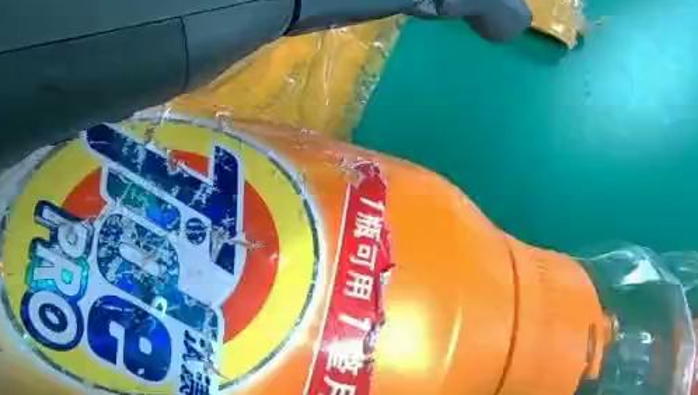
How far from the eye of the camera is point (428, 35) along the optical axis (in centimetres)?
29.6

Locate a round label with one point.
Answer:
(157,278)

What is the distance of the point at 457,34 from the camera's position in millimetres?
304

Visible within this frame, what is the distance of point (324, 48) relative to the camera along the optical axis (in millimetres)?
265

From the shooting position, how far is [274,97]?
24.2 centimetres

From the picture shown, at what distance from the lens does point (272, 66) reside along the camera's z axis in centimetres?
24.6
